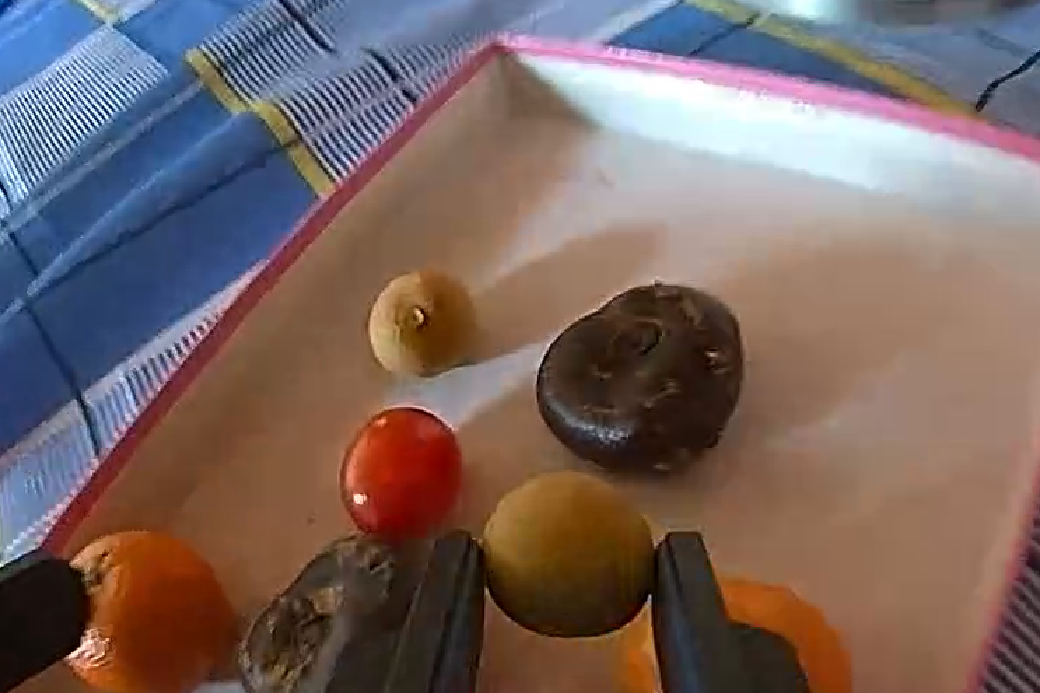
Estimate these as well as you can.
Query: Given the pink-rimmed tray and the tan longan, return the one farther from the camera. Answer in JSON.
Result: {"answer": "pink-rimmed tray"}
Query: What's the actual width across the tan longan (millimetres)? Answer in JSON.
Result: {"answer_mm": 24}
